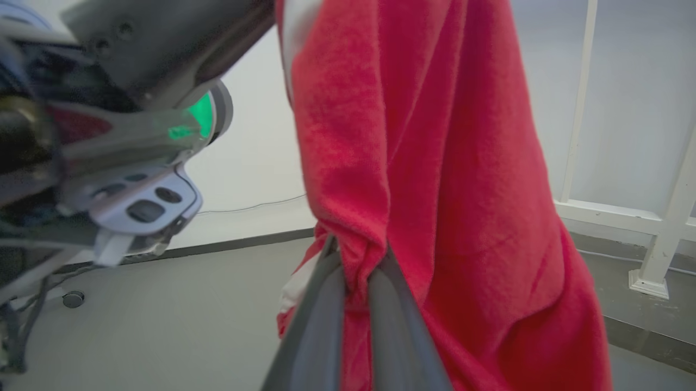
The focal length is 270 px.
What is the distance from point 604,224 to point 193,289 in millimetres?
1201

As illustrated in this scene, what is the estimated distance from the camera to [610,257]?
2.256 feet

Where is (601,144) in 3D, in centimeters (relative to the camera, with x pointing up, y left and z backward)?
(14.2, -71.1, -71.9)

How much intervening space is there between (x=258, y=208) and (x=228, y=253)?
241mm

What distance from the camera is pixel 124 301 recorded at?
35.72 inches

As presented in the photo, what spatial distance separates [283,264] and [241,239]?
25.2 cm

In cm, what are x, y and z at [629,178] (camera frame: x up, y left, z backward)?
(4.7, -77.9, -70.1)

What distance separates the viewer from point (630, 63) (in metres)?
0.619

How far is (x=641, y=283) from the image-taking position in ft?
1.893

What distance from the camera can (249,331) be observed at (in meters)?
0.731

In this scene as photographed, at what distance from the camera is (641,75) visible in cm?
61.4

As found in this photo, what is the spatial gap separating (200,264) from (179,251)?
0.120m

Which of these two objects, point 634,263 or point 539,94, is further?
point 539,94

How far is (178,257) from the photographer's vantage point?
3.648 feet

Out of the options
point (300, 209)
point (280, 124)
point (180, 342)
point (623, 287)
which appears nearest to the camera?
point (623, 287)

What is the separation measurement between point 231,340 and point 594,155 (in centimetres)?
114.0

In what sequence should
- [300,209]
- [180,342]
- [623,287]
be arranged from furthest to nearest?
1. [300,209]
2. [180,342]
3. [623,287]

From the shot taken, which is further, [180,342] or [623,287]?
[180,342]

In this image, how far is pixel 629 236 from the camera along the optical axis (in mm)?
721

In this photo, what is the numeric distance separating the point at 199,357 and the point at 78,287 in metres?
0.793

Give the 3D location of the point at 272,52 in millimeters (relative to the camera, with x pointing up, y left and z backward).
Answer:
(441, 231, -810)

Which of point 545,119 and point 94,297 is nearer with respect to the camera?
point 545,119

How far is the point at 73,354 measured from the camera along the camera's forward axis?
71.8 cm
